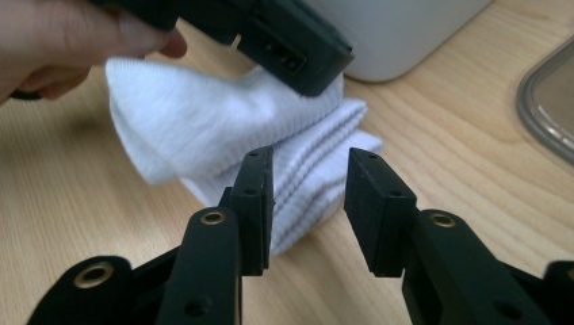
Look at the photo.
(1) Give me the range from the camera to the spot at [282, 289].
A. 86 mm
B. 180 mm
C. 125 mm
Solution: C
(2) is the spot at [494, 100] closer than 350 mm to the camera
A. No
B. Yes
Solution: B
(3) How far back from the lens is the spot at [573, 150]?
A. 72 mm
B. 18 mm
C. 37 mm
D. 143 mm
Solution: D
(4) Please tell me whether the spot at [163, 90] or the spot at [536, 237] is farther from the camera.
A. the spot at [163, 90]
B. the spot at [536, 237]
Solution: B
